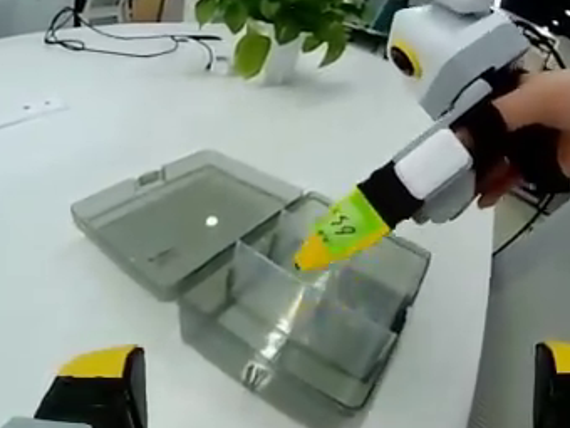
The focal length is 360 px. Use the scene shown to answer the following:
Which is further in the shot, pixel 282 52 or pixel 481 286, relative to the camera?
pixel 282 52

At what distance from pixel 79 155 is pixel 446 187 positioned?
0.354m

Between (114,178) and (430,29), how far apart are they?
0.984 feet

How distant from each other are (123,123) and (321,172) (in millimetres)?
265

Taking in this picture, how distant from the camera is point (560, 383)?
0.208 ft

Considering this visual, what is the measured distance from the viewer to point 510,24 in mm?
149

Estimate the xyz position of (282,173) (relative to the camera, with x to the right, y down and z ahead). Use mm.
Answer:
(-3, -46, 406)

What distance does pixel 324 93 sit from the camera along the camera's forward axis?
0.747 meters

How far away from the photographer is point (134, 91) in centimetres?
50.8

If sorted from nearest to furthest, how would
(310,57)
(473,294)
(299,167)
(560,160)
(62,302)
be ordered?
(560,160)
(62,302)
(473,294)
(299,167)
(310,57)

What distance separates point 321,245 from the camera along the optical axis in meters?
0.174

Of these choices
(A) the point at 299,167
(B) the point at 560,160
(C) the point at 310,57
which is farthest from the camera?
(C) the point at 310,57

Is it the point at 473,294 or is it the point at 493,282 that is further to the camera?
the point at 493,282

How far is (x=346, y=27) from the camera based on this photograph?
2.037ft

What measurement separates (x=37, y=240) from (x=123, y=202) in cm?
8.2

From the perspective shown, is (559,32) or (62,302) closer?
(62,302)

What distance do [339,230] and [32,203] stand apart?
270 millimetres

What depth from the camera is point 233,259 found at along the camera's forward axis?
0.226 metres

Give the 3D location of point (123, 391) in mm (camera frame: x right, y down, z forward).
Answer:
(-43, 45, 75)

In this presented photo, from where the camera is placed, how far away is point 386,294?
279 mm

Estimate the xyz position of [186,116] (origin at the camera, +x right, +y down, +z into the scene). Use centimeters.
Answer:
(-14.1, -13.4, 47.3)

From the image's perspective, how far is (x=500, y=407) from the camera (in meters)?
0.196

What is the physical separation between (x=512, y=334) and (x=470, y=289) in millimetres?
68
